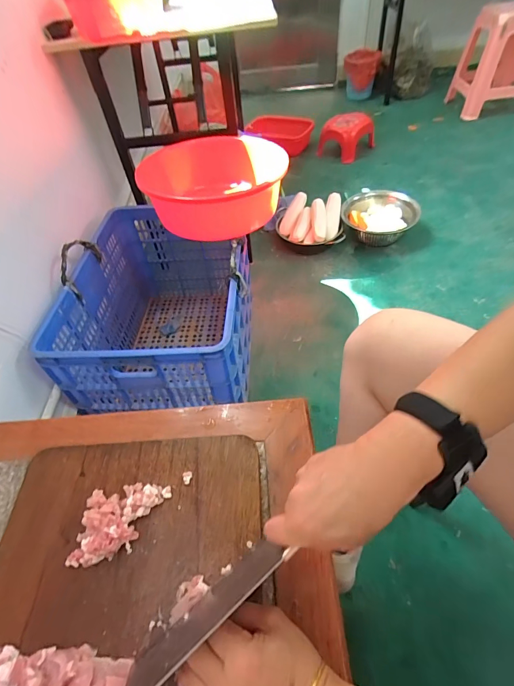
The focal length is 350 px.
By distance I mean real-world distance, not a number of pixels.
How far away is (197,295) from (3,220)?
72.6 cm

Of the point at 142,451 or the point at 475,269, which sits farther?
the point at 475,269

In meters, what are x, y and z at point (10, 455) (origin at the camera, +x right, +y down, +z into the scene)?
(-0.354, 0.162, 0.506)

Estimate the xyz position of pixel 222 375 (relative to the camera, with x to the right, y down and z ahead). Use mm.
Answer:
(-75, 71, 763)

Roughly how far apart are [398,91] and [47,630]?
2.834 m

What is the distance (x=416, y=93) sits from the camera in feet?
7.124

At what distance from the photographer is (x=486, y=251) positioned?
1.379 metres

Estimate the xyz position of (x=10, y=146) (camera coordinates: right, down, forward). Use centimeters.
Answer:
(-77.0, -61.3, 110.9)

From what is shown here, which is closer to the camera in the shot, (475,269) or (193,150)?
(193,150)

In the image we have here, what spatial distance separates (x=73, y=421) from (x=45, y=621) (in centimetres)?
24.9

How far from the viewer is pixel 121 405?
858mm

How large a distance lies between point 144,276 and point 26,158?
1.678ft

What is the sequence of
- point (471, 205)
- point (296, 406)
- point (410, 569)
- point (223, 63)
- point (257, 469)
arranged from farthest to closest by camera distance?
point (471, 205), point (223, 63), point (410, 569), point (296, 406), point (257, 469)

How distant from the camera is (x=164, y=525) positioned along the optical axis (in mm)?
398

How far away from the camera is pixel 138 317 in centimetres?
127.1

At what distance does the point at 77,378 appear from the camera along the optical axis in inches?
30.45

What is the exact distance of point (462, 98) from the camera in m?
2.044

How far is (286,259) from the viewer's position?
1485mm

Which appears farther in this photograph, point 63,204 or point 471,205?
point 471,205

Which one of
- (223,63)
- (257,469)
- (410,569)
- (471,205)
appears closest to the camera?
(257,469)

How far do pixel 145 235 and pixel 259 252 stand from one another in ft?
1.684

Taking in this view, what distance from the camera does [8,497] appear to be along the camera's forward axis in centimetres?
46.2

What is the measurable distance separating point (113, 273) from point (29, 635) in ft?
3.055
